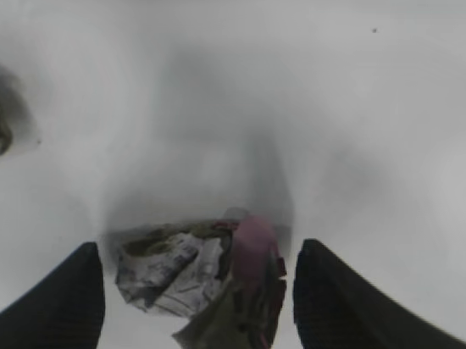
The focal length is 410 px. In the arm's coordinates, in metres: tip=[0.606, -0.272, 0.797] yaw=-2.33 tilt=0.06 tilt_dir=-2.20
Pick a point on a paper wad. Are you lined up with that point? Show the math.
Paper wad: at (197, 296)
Going straight down, the gripper lands at: (197, 253)
Offset right in the image ≈ 0.000 m
Offset up in the image ≈ -0.011 m
Image right, in the arm's axes = (cos(yaw), sin(yaw)) = (cos(-2.33), sin(-2.33)) = (-0.688, -0.725)
Image up, in the arm's axes = (-sin(yaw), cos(yaw)) = (0.725, -0.688)
Move = offset right · image right + offset up · image up = 0.000 · (-0.688, -0.725) + (-0.011) · (0.725, -0.688) = (-0.008, 0.008) m
Goal = tip + move = (0.606, -0.272) + (-0.008, 0.008) = (0.598, -0.264) m
Distance to move = √((-0.008)² + 0.008²) = 0.011 m
Lined up (within 0.02 m)? 0.011 < 0.02, so yes
